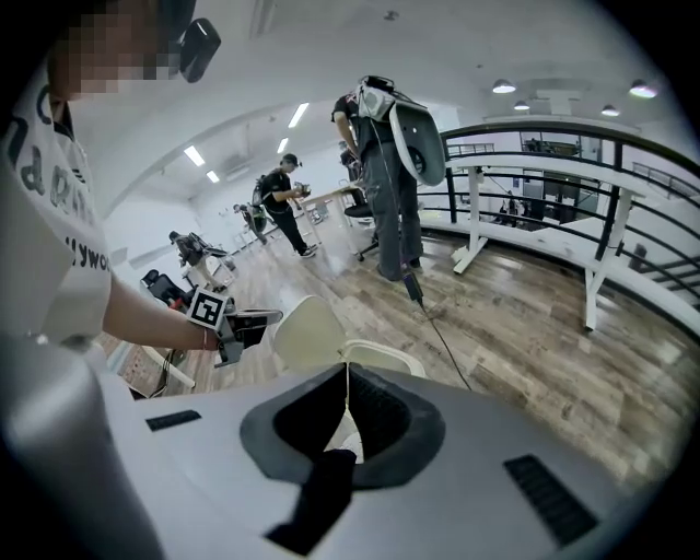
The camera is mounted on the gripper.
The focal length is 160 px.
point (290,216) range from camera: 2.17 m
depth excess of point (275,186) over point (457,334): 1.07 m
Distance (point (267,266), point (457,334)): 2.96 m
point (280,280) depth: 2.13 m
